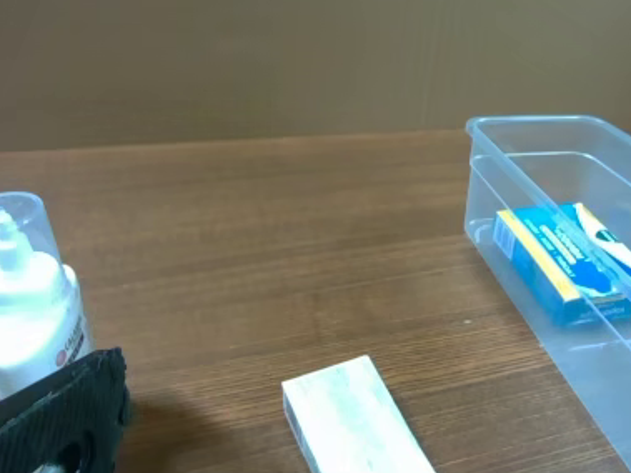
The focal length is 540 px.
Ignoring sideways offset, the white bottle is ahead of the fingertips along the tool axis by 90 millimetres.
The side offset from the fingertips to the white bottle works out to 138 millimetres left.
